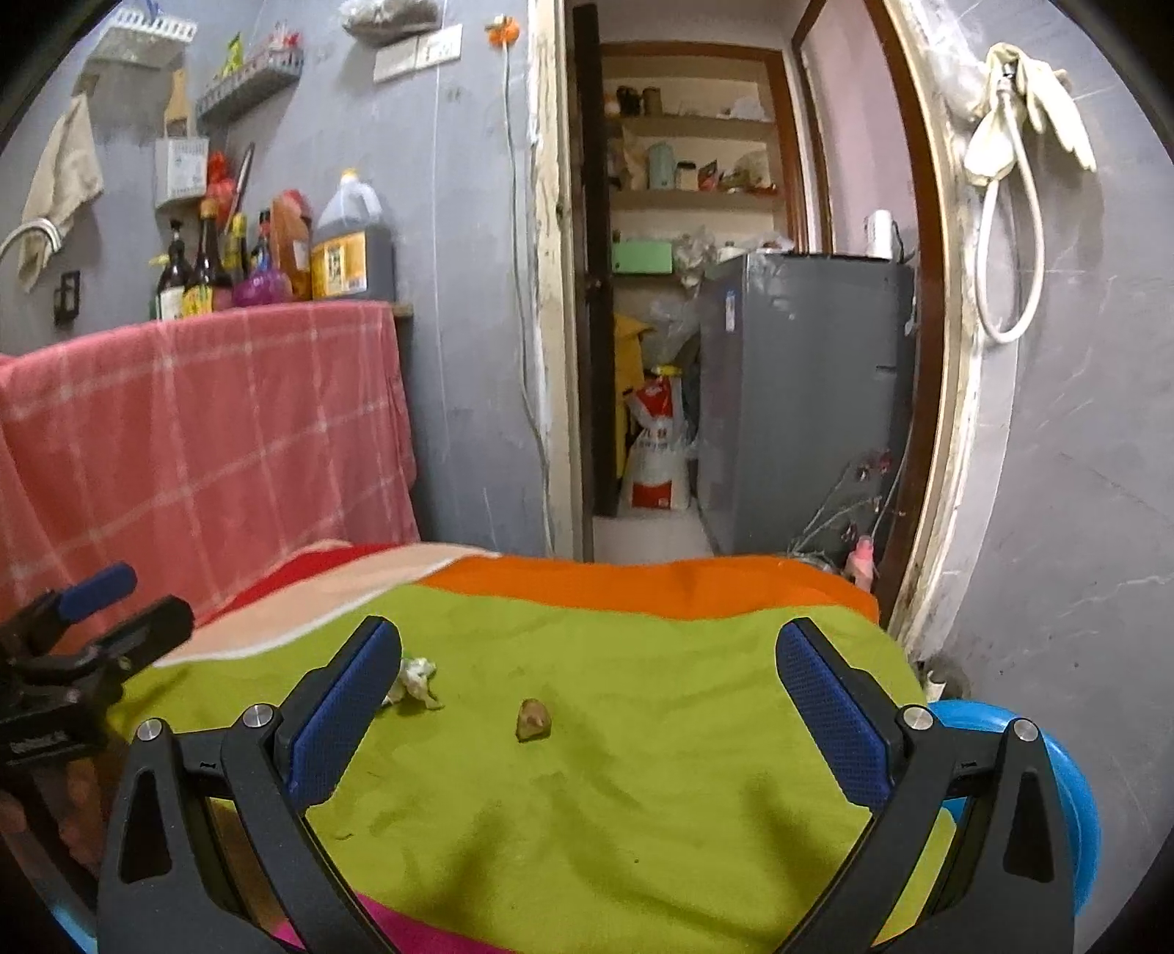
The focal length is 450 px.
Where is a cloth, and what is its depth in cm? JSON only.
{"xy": [295, 409], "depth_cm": 40.7}
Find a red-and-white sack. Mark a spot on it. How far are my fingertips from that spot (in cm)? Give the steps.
Where the fingertips would meet: pixel (586, 613), depth ≈ 12.9 cm
Red-and-white sack: pixel (658, 461), depth ≈ 158.6 cm
Forward = object depth − fingertip depth = 158.6 − 12.9 = 145.7 cm
Right of the fingertips ≈ 26.9 cm
Down from the fingertips ≈ -13.2 cm
Straight-line distance = √(forward² + right² + down²) = √(145.7² + 26.9² + (-13.2)²) = 148.7 cm
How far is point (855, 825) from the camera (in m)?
0.106
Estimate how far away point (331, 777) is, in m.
0.064
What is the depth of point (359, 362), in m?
0.514
